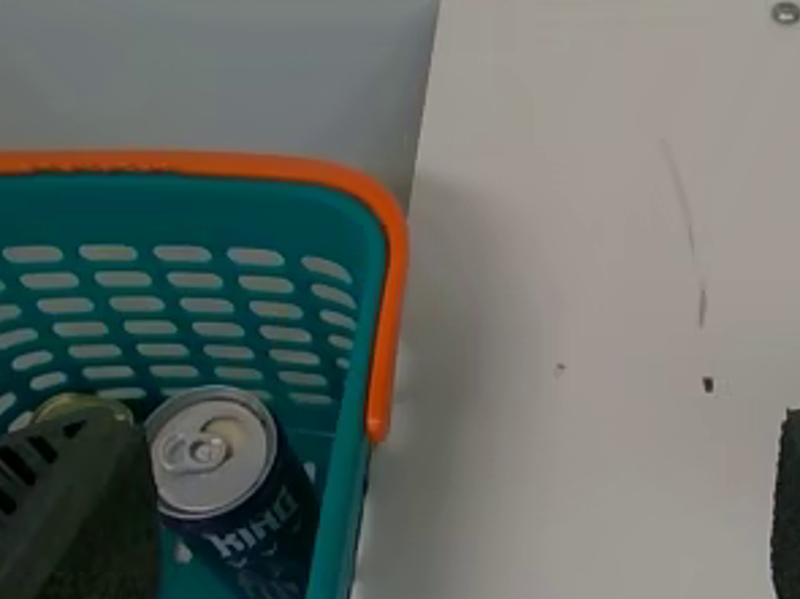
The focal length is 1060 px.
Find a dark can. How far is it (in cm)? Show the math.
Pixel: (240, 502)
Endpoints: (183, 540), (304, 473)
Span in pixels = sqrt((304 - 183)^2 + (540 - 473)^2) = 138 px
Actual span: about 5.1 cm
Depth = focal length * actual span / span in pixels = 1060 * 5.1 / 138 = 39.2 cm
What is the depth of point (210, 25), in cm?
55.8
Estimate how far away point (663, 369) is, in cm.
41.6
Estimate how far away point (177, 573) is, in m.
0.527
